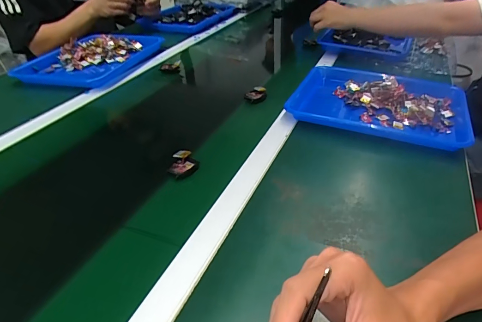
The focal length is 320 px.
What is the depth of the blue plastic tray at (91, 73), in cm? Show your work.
Edge pixels: (8, 74), (163, 38)
Real size ≈ 41.1 cm
Size in the image = √((163 - 8)² + (74 - 38)²) = 159 px
Distance from the camera = focal length × real size / size in the image = 320 × 41.1 / 159 = 82.7 cm
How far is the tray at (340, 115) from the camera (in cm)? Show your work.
Edge pixels: (289, 96), (473, 135)
Real size ≈ 38.8 cm
Size in the image = √((473 - 289)² + (135 - 96)²) = 188 px
Distance from the camera = focal length × real size / size in the image = 320 × 38.8 / 188 = 66.0 cm
